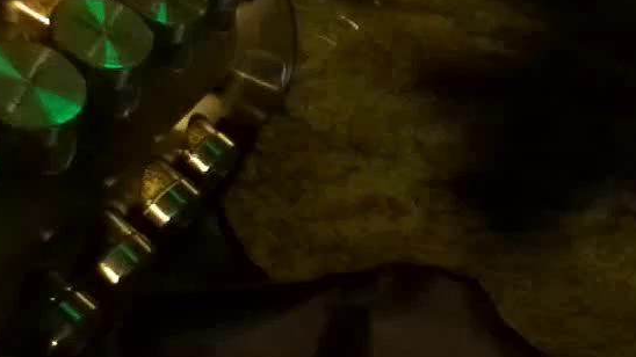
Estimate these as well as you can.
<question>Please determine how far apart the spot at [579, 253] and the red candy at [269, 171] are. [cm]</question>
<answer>No red candy visible.</answer>
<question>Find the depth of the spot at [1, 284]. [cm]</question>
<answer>35.4 centimeters.</answer>
